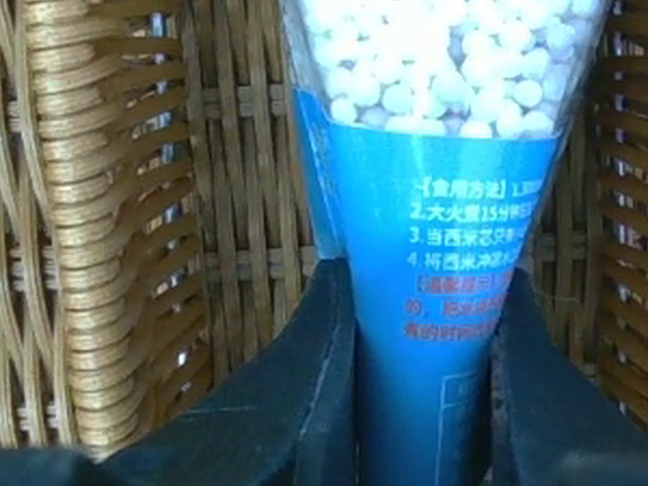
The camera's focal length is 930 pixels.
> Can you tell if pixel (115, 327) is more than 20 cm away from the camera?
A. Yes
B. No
B.
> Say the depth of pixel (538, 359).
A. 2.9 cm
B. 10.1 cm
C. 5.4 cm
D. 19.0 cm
B.
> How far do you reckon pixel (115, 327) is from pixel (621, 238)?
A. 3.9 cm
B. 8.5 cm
B.
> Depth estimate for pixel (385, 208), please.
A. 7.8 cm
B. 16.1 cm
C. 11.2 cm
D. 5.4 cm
C.
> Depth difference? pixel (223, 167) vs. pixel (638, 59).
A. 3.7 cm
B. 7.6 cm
A.
